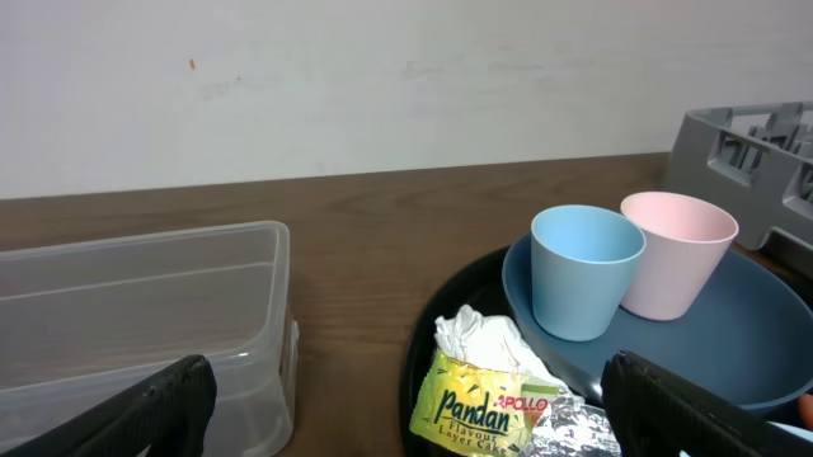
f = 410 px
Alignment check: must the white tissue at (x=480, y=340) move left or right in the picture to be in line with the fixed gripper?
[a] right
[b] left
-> b
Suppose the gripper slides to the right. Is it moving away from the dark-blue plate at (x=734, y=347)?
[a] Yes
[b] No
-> b
